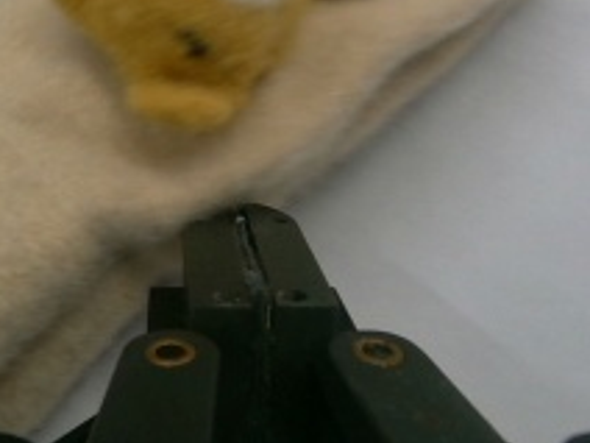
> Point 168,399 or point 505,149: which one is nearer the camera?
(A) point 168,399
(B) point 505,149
(A) point 168,399
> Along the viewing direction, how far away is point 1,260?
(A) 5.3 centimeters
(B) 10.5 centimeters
(B) 10.5 centimeters
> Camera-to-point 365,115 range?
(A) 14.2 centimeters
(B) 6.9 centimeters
(A) 14.2 centimeters
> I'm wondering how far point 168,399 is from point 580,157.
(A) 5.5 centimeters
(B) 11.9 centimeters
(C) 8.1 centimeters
(B) 11.9 centimeters
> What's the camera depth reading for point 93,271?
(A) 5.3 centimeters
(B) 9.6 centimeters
(B) 9.6 centimeters
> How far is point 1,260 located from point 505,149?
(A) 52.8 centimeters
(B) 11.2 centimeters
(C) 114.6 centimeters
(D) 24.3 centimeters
(B) 11.2 centimeters
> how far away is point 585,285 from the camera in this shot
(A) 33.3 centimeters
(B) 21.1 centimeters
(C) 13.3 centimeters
(C) 13.3 centimeters
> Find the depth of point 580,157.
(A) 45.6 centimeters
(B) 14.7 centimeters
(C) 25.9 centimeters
(B) 14.7 centimeters
